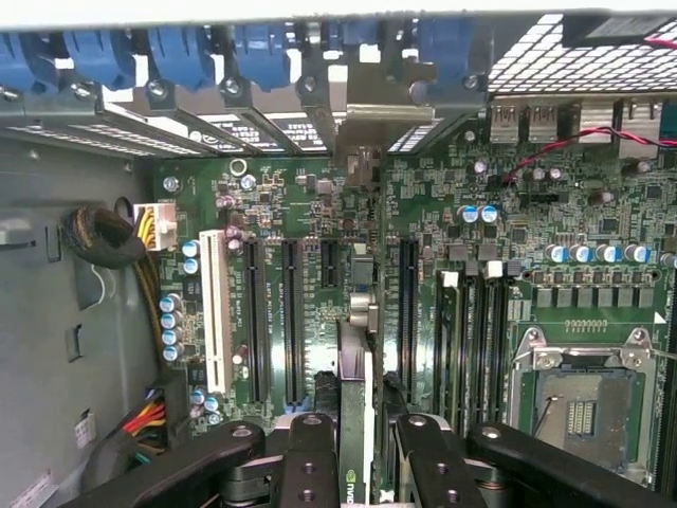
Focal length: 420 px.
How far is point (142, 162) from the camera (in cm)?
21.8
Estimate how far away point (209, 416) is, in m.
0.234
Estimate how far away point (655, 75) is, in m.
0.148
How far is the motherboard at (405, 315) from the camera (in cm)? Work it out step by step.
True size ≈ 27.0 cm
Edges: (163, 320), (670, 311)
Size in pixels = √((670 − 163)² + (320 − 311)²) = 507 px
Distance from the camera = focal length × true size ÷ size in pixels = 420 × 27.0 ÷ 507 = 22.4 cm
